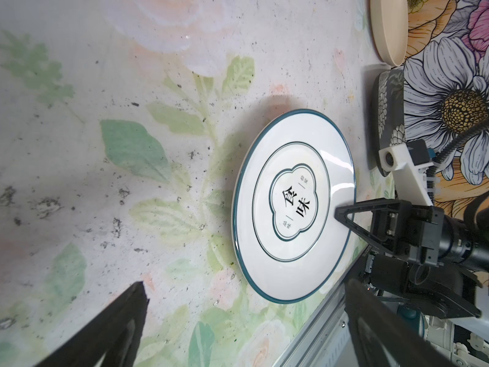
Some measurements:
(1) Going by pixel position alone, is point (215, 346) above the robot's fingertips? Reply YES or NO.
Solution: NO.
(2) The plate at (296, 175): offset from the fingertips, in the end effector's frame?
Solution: Right: 0.061 m; down: 0.020 m; forward: 0.157 m.
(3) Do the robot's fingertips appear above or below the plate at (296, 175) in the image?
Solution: Below.
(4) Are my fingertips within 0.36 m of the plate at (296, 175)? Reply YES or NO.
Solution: YES.
